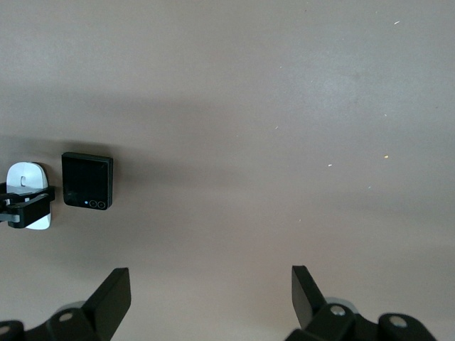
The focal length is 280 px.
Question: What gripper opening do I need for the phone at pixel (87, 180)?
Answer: about 3.0 in

